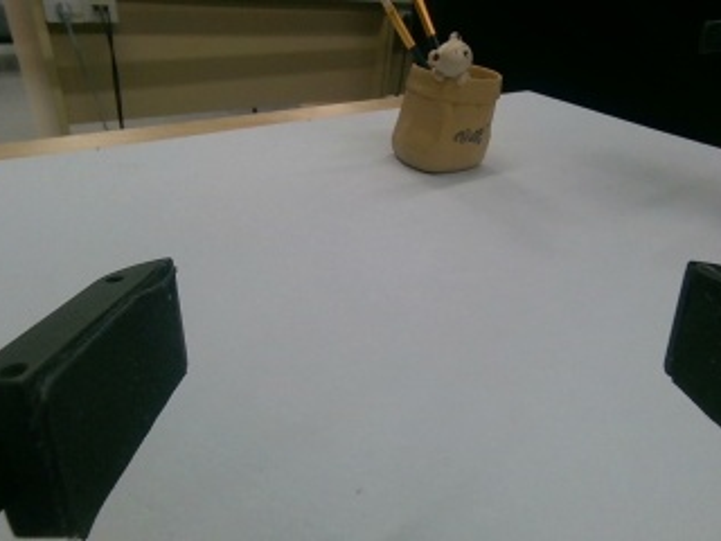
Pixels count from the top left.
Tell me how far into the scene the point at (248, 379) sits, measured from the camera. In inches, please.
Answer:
7.9 in
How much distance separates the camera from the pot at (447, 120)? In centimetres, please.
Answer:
38.6 cm
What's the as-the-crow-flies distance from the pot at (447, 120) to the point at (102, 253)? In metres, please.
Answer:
0.264 m
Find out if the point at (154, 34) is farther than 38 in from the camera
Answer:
yes
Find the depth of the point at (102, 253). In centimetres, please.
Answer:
26.7 cm
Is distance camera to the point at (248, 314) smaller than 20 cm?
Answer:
no
